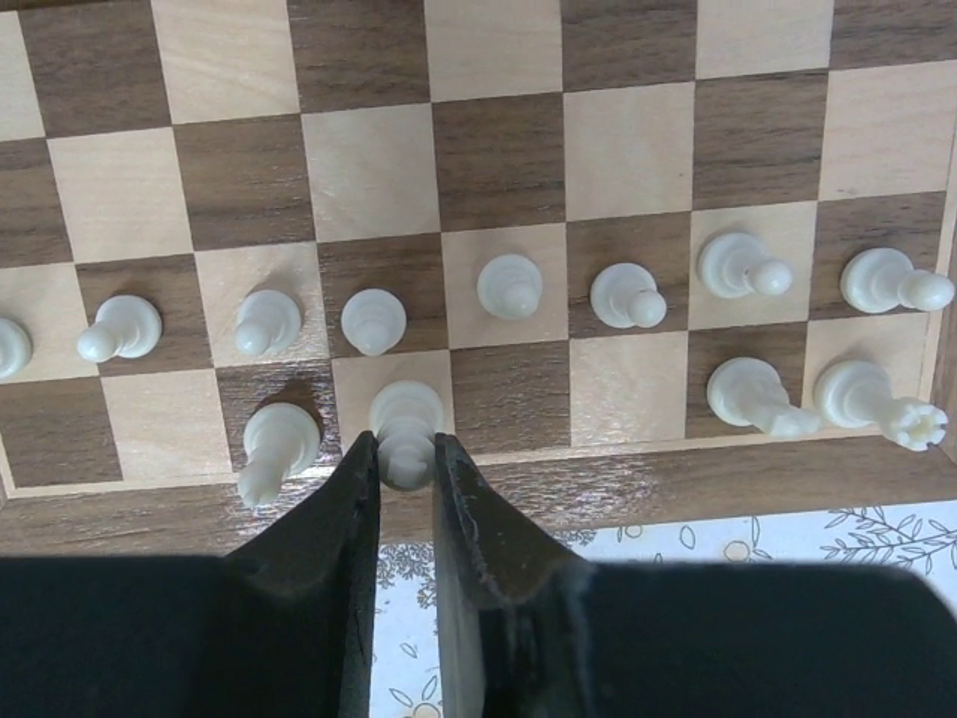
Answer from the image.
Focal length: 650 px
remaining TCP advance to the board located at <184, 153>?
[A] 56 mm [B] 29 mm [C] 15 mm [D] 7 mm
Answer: [A] 56 mm
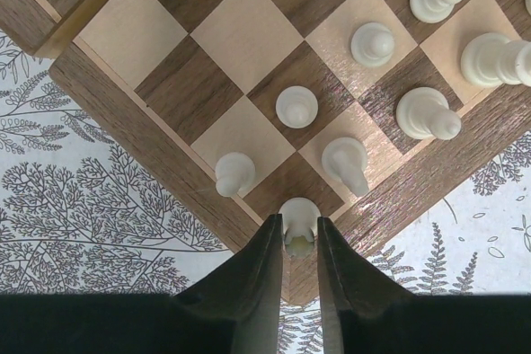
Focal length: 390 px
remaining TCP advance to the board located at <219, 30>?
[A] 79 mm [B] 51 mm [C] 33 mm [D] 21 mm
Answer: [B] 51 mm
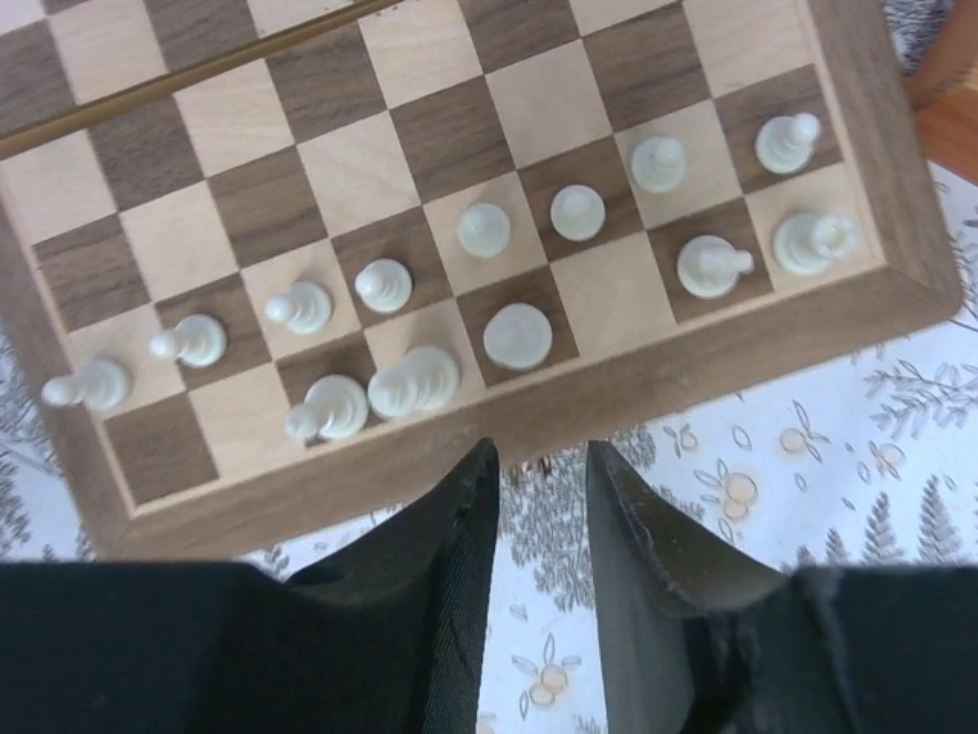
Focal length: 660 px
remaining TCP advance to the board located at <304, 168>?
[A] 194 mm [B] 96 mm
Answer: [B] 96 mm
